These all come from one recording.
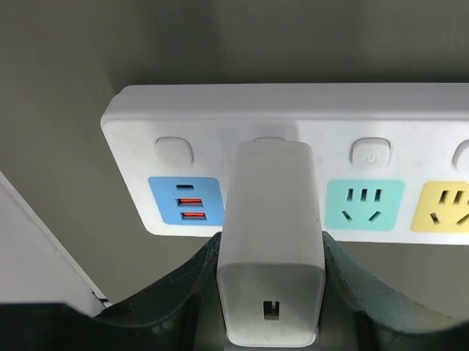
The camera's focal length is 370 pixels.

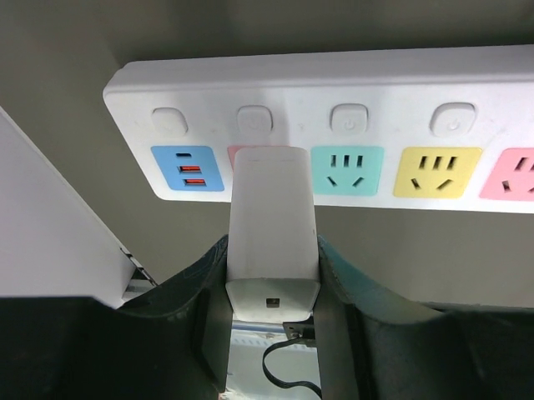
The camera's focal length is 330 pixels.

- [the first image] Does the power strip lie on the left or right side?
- right
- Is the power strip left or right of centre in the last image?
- right
